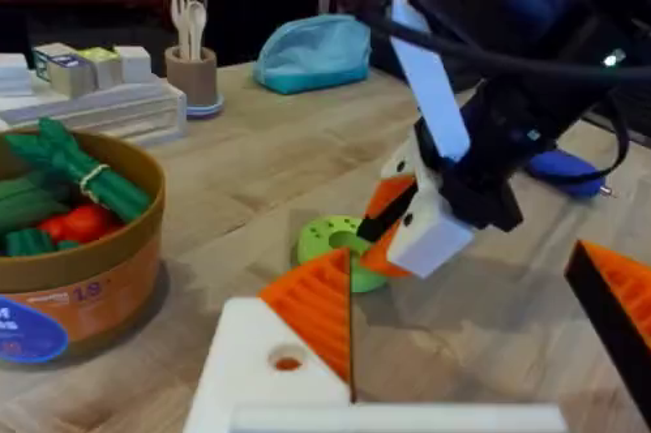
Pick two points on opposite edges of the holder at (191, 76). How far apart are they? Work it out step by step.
Physical size ≈ 5.5 cm
Edges: (167, 75), (215, 75)
Size in the image = 215 − 167 = 48 px
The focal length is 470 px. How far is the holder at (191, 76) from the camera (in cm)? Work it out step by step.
Distance = focal length × physical size / size in the image = 470 × 5.5 / 48 = 53.9 cm
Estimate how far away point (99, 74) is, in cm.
47.9
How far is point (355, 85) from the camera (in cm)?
79.4
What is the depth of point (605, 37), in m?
0.236
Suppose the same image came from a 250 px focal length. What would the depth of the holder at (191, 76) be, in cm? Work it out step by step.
Distance = focal length × physical size / size in the image = 250 × 5.5 / 48 = 28.6 cm
